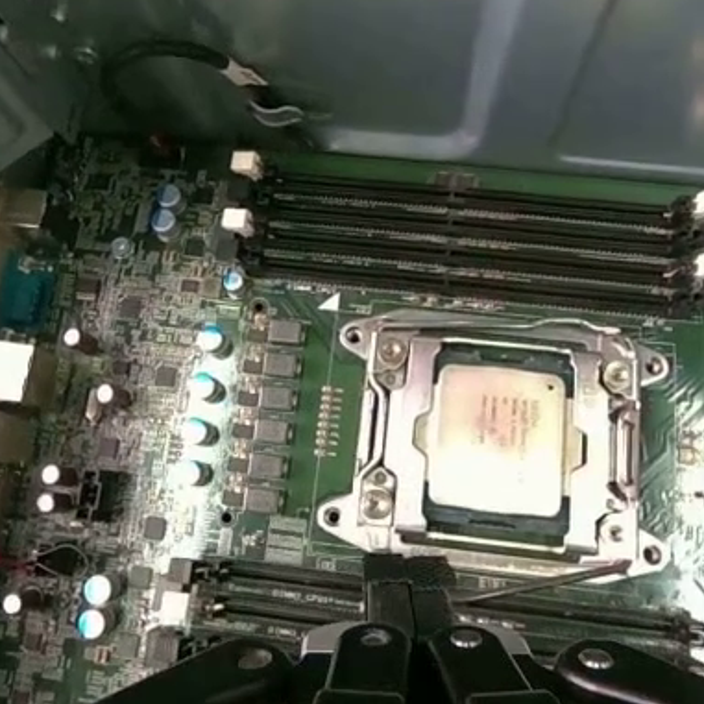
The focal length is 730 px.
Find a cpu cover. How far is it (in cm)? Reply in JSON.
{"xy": [629, 462], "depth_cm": 21.5}
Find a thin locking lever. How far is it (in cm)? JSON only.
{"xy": [590, 575], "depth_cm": 21.0}
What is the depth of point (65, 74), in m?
0.21
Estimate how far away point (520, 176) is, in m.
0.25
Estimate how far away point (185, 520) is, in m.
0.22
